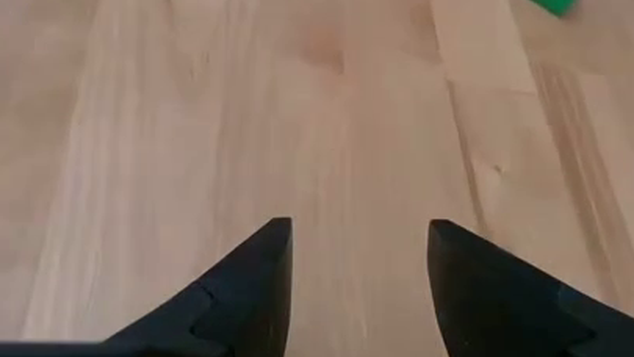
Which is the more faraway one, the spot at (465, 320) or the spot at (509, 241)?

spot at (509, 241)

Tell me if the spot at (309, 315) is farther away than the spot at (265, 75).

no

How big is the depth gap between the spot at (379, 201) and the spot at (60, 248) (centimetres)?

3.8

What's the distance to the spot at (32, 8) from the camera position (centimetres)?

17.1

